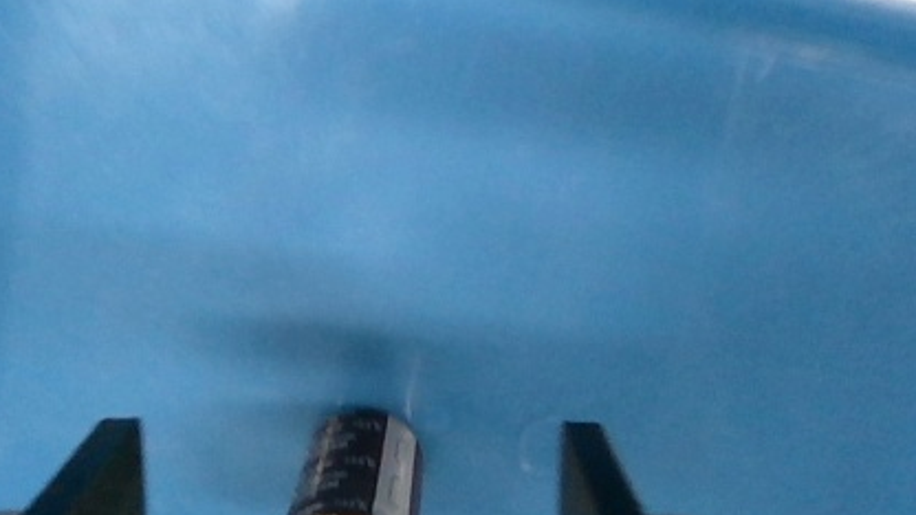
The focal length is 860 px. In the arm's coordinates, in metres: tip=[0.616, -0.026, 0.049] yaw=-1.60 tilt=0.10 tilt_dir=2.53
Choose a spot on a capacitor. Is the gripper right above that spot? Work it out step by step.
Capacitor: pixel (346, 511)
Where the gripper would land: (372, 376)
Offset right in the image: about -0.002 m
Offset up in the image: about -0.011 m
Image right, in the arm's axes = (cos(yaw), sin(yaw)) = (cos(-1.60), sin(-1.60)) = (-0.029, -1.000)
Image up, in the arm's axes = (-sin(yaw), cos(yaw)) = (1.000, -0.029)
Move = offset right * image right + offset up * image up = -0.002 * (-0.029, -1.000) + (-0.011) * (1.000, -0.029) = (-0.011, 0.002) m
Goal = tip + move = (0.616, -0.026) + (-0.011, 0.002) = (0.605, -0.024) m
Length of the move = sqrt((-0.011)^2 + 0.002^2) = 0.011 m
Lined up (within 0.02 m)? 0.011 < 0.02, so yes
